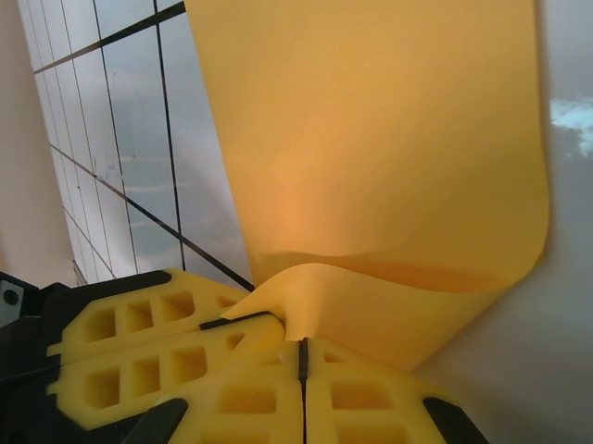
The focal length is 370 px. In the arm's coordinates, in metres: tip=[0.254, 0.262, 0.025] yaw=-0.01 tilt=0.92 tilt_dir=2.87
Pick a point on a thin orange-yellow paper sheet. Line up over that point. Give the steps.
Thin orange-yellow paper sheet: pixel (377, 122)
Going straight down, the gripper lands at: (333, 346)
Gap right in the picture ≈ 0.010 m
Gap up in the picture ≈ 0.058 m
Picture right, in the arm's axes = (cos(yaw), sin(yaw)) = (cos(-0.01), sin(-0.01)) = (1.000, -0.010)
Picture up, in the arm's axes = (-sin(yaw), cos(yaw)) = (0.010, 1.000)
Move = gap right · picture right + gap up · picture up = 0.010 · (1.000, -0.010) + 0.058 · (0.010, 1.000) = (0.011, 0.058) m
Target = tip + move = (0.254, 0.262) + (0.011, 0.058) = (0.265, 0.320) m
Distance to move = √(0.011² + 0.058²) = 0.059 m
Already lined up (within 0.02 m)? 0.059 ≥ 0.02, so no
